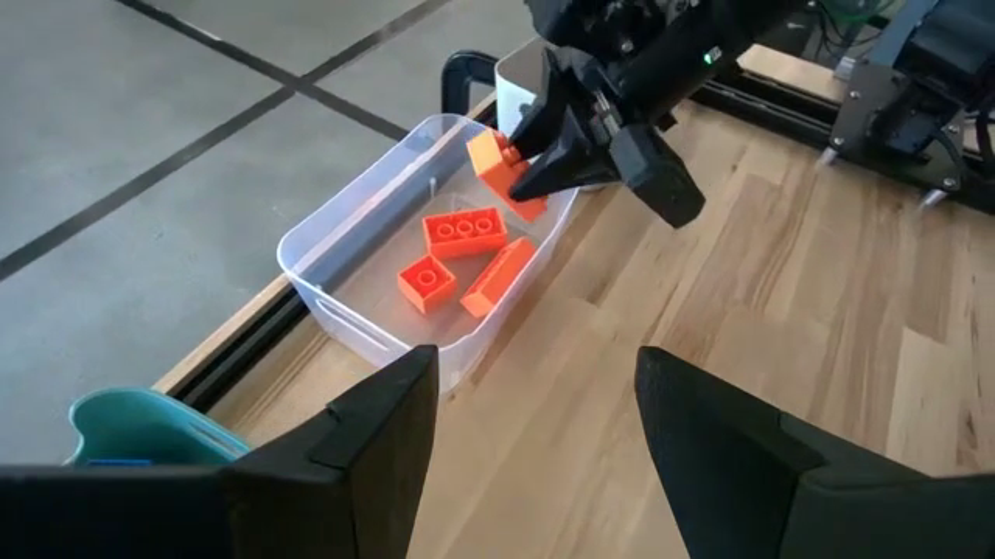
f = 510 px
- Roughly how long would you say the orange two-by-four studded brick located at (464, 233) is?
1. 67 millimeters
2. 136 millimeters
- 1
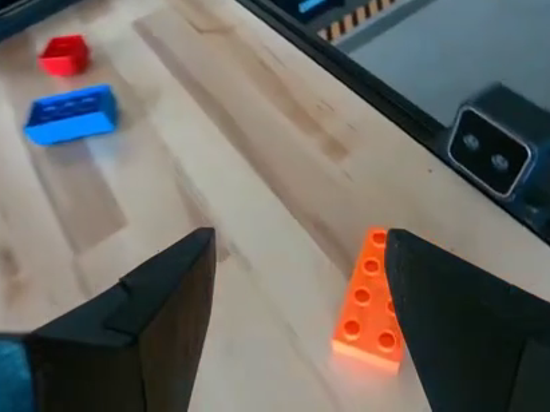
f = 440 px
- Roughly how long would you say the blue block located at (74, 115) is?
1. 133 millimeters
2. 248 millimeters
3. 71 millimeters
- 3
